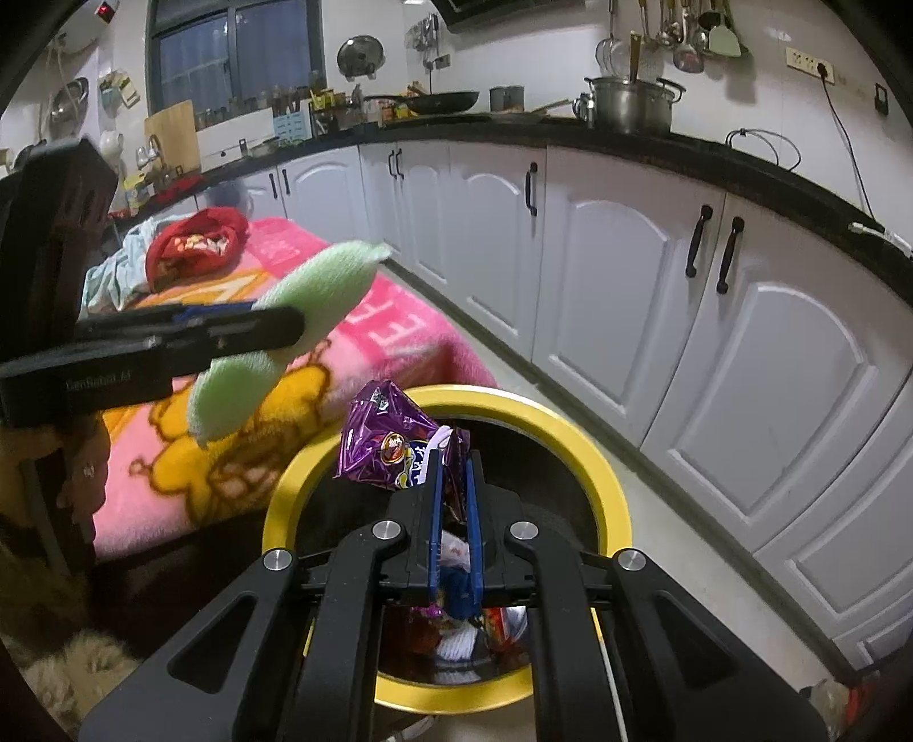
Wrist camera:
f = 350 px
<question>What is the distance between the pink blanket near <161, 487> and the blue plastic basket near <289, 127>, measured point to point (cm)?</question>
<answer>approx. 218 centimeters</answer>
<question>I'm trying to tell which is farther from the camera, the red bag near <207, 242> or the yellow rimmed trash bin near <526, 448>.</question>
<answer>the red bag</answer>
